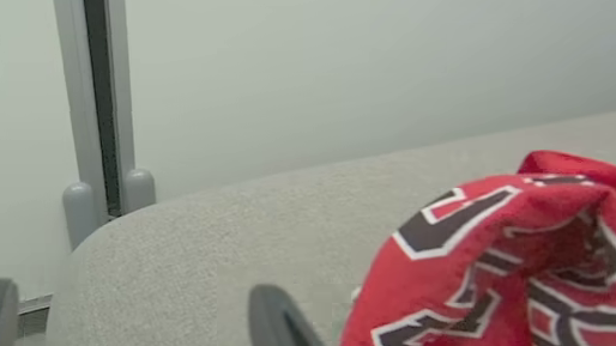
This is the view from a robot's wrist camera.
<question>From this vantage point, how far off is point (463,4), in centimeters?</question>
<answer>87</answer>
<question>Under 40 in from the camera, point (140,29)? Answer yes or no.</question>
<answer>Yes.</answer>
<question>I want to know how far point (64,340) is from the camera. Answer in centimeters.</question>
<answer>37</answer>
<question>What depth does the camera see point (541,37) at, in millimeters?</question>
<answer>974</answer>
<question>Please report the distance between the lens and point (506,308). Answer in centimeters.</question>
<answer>24</answer>
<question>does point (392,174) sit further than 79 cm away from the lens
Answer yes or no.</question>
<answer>No.</answer>
